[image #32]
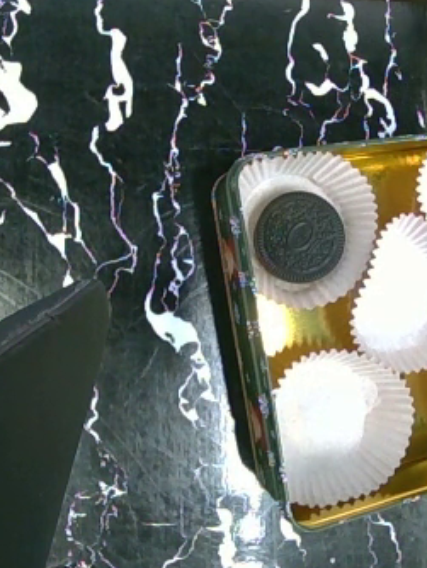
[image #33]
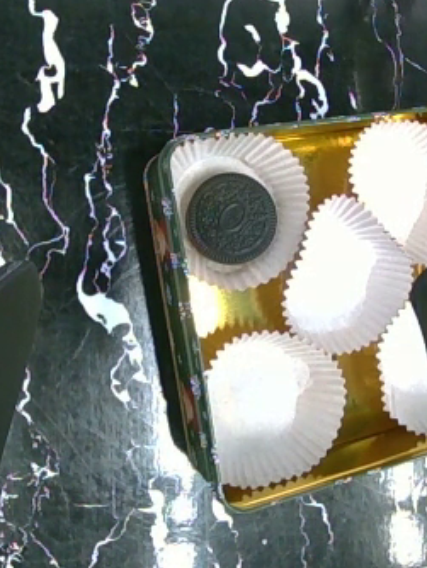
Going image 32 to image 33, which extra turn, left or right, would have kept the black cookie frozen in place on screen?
left

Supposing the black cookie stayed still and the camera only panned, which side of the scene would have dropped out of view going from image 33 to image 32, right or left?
right

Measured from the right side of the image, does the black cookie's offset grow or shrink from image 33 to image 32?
shrink

